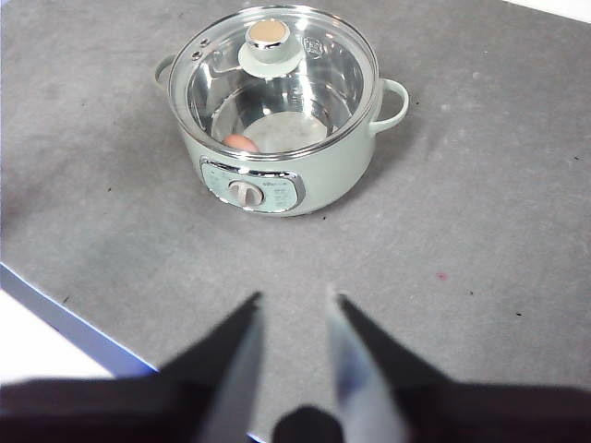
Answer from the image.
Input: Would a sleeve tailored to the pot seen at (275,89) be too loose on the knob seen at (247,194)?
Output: yes
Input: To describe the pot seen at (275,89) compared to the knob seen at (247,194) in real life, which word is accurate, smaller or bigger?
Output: bigger
